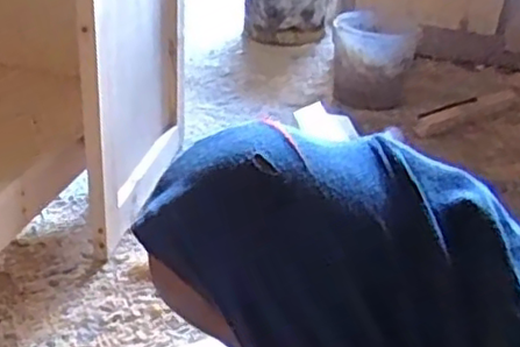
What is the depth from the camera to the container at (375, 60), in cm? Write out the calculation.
Edge pixels: (369, 10), (370, 110)
Physical size across the line of sight ≈ 24.4 cm
Size in the image = √((370 − 369)² + (110 − 10)²) = 100 px
Focal length ≈ 710 px
Depth = focal length × physical size / size in the image = 710 × 24.4 / 100 = 173.2 cm
